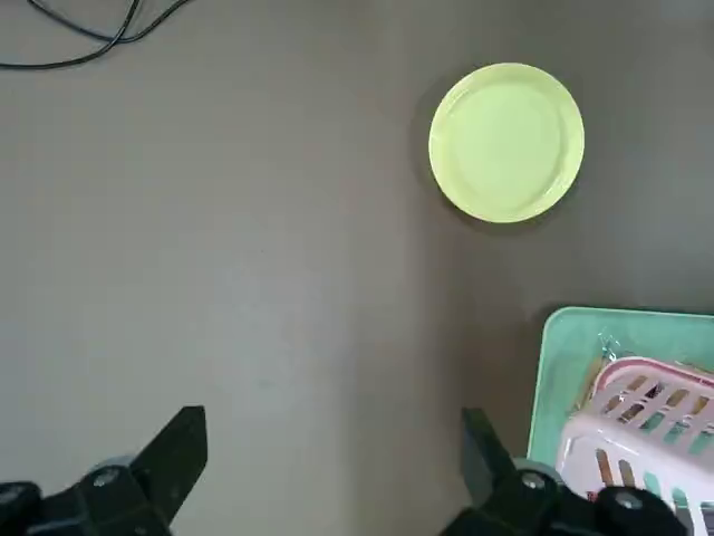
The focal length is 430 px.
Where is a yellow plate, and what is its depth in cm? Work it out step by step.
Location: (508, 142)
Opposite edges: (507, 63), (507, 222)
Apparent span = 222 - 63 = 159 px
Physical span ≈ 18.7 cm
Depth = focal length × physical span / apparent span = 430 × 18.7 / 159 = 50.6 cm
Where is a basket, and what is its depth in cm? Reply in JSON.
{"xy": [642, 431], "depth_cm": 31.6}
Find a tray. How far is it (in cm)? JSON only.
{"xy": [559, 367], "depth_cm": 56.3}
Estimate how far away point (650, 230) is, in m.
0.54
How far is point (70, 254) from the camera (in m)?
0.56
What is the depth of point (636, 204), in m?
0.54
